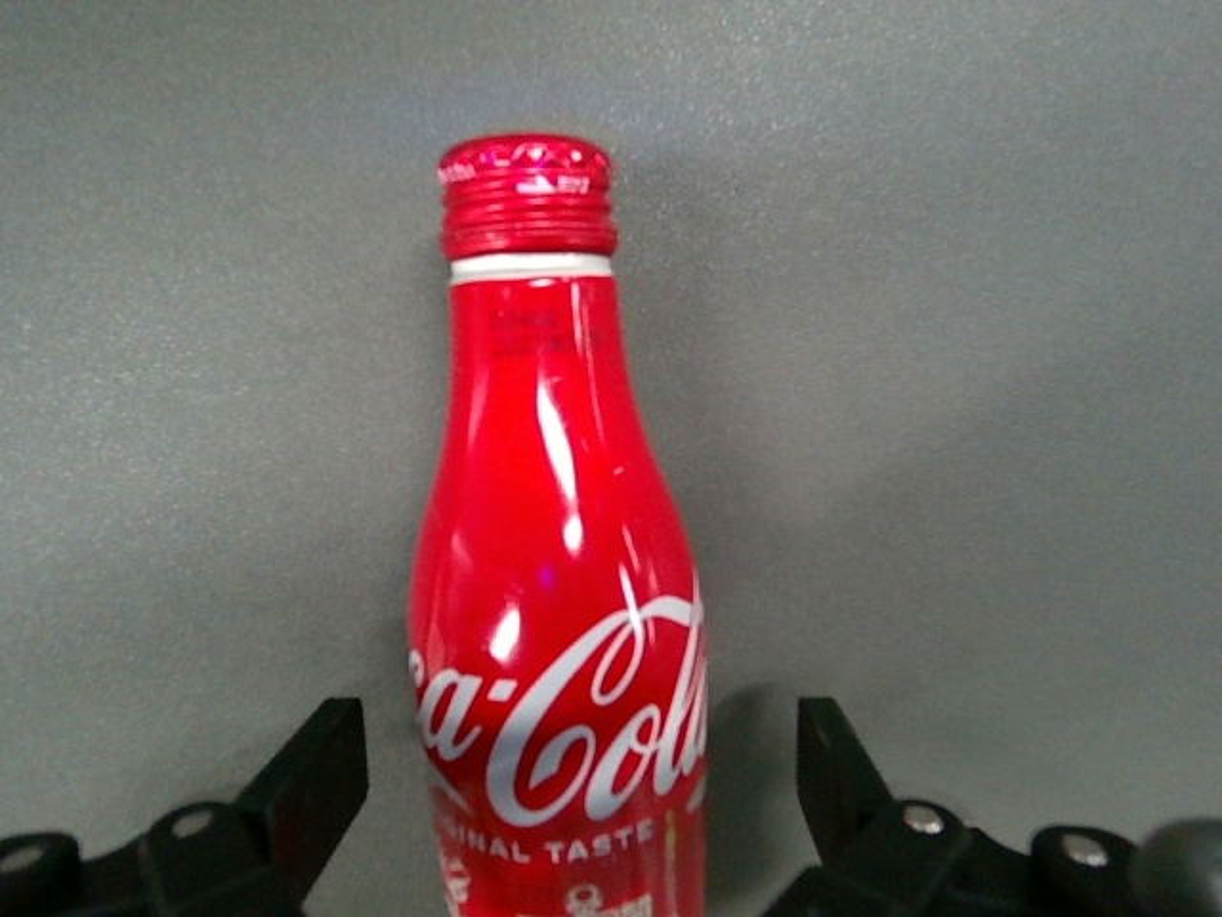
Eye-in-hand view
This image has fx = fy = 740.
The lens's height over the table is 6 inches.
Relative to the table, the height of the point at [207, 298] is 0 inches.
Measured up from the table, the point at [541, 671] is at 2 inches.
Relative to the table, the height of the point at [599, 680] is 2 inches.
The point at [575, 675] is 2 inches above the table.
